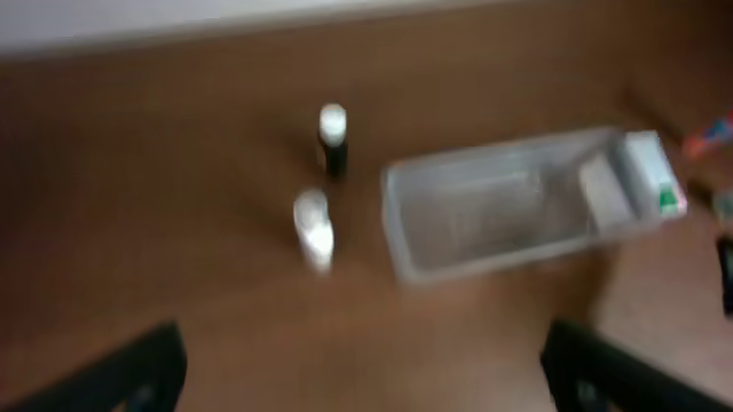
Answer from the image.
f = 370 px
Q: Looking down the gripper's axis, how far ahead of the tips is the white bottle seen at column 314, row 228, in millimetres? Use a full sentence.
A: The forward distance from the fingertips along the gripper's pointing direction to the white bottle seen at column 314, row 228 is 256 mm.
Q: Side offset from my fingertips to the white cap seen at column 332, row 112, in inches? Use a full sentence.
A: The side-to-side move that centers the gripper on the white cap seen at column 332, row 112 is 1.5 in left.
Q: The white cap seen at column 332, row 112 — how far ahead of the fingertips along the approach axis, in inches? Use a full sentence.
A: Ignoring sideways offset, the white cap seen at column 332, row 112 is ahead of the fingertips along the gripper's axis by 13.7 in.
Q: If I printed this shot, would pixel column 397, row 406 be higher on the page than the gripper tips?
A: No.
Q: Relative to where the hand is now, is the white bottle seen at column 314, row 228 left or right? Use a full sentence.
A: Relative to my fingers, the white bottle seen at column 314, row 228 is on my left.
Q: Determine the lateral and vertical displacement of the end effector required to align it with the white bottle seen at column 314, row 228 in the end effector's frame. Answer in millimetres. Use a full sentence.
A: In the tool frame, pointing the fingers straight at the white bottle seen at column 314, row 228 calls for a shift of 53 mm left and 112 mm down.
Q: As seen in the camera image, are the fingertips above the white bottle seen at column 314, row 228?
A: No.
